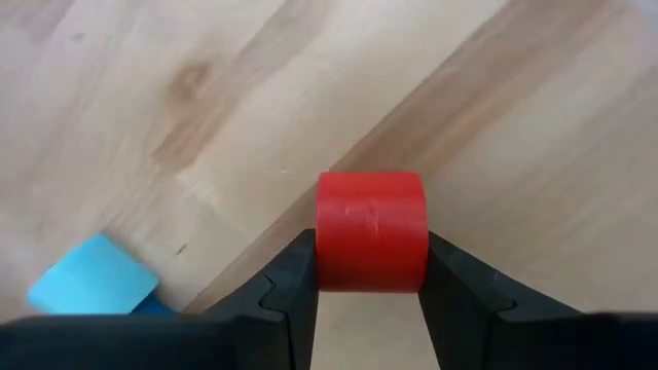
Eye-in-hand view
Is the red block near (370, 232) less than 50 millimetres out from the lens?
no
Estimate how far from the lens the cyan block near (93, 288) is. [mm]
Its depth is about 114 millimetres.
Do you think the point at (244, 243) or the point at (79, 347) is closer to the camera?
The closer one is the point at (79, 347).
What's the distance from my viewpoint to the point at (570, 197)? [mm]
Its depth is about 114 millimetres.
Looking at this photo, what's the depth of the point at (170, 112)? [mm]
It's 110 millimetres away.
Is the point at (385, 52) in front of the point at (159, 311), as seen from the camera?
yes
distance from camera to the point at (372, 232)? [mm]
Around 91 millimetres.
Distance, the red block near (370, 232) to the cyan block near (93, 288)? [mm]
Roughly 99 millimetres.
